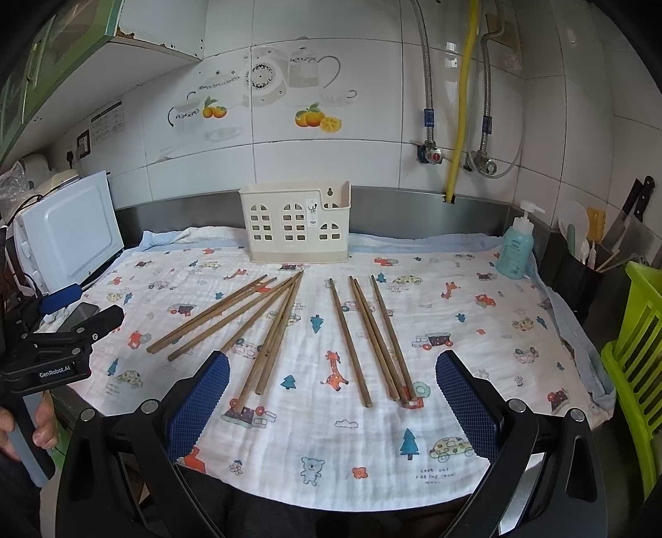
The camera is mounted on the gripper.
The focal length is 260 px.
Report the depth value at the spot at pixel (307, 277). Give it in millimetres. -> 428
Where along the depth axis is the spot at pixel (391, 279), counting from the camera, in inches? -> 16.8
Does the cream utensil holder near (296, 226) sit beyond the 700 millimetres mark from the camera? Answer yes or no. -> no
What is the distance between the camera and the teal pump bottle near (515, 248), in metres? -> 0.403
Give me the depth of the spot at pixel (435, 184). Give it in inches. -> 20.8
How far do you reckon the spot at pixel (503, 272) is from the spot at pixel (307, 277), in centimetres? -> 39.6
